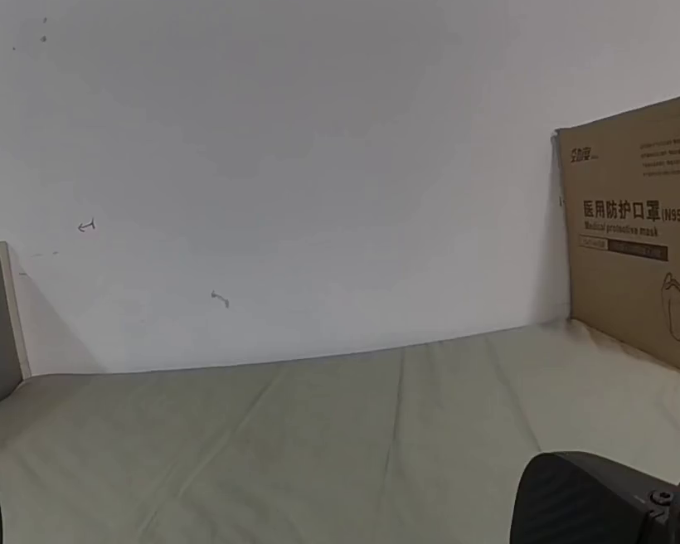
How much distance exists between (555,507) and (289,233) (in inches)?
42.70

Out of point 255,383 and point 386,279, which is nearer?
point 255,383

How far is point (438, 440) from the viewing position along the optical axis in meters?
0.69

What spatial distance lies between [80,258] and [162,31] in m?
0.64

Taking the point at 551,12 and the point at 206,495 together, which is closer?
the point at 206,495

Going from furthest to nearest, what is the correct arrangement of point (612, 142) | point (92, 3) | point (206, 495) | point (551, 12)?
point (551, 12) → point (92, 3) → point (612, 142) → point (206, 495)

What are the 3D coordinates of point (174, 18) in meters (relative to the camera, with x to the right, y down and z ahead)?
(-0.411, -0.654, 1.036)

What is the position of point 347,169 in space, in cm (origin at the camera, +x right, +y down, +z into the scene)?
(2.0, -24.9, 113.1)

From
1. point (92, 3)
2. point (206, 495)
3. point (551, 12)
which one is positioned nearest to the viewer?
point (206, 495)

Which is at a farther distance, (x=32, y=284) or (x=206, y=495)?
(x=32, y=284)

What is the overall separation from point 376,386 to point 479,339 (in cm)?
34.3

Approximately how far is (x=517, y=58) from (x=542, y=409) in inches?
35.02

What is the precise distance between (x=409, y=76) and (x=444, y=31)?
0.16 meters

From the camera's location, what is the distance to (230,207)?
1120mm

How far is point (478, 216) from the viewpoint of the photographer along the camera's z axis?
1.18 m

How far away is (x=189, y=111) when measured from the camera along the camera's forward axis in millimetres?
1077

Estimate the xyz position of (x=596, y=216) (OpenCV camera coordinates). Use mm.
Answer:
(626, -120, 1040)

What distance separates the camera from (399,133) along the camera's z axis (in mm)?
1129

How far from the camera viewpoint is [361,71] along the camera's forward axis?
1099mm

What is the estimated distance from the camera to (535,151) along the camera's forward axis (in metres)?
1.17

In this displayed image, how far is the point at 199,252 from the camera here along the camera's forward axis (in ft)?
3.70

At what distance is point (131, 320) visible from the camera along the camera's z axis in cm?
113.5

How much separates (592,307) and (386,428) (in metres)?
0.68
